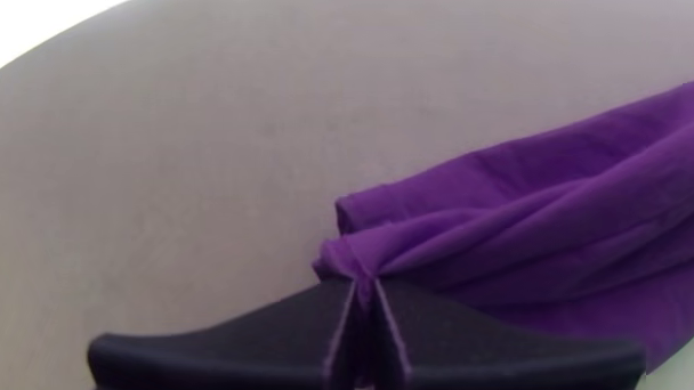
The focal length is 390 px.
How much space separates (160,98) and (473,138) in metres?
0.164

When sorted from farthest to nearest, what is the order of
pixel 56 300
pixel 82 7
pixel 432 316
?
pixel 82 7, pixel 56 300, pixel 432 316

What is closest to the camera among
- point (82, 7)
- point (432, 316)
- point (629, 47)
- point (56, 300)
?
point (432, 316)

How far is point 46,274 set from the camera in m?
0.163

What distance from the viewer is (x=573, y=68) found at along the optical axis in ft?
0.634

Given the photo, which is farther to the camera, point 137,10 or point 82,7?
point 82,7

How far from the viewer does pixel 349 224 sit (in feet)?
0.482

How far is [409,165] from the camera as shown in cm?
17.7

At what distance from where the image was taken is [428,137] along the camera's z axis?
0.593 ft

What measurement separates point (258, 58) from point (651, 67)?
25.0 cm

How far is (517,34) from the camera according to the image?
0.200 meters

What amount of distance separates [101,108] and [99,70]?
0.031 meters

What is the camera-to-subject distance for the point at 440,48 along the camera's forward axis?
0.646 ft

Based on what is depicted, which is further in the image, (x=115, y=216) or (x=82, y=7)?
(x=82, y=7)

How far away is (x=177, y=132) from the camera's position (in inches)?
7.28

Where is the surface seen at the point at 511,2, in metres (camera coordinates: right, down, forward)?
(0.102, -0.119, 0.208)

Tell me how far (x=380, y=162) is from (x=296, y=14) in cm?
10.3

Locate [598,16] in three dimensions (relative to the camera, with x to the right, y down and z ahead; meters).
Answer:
(0.170, -0.120, 0.207)

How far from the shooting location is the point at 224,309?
159 millimetres

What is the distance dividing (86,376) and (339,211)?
0.497ft

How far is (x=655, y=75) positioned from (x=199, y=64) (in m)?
0.286

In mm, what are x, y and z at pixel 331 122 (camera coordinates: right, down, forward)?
(-7, -34, 184)
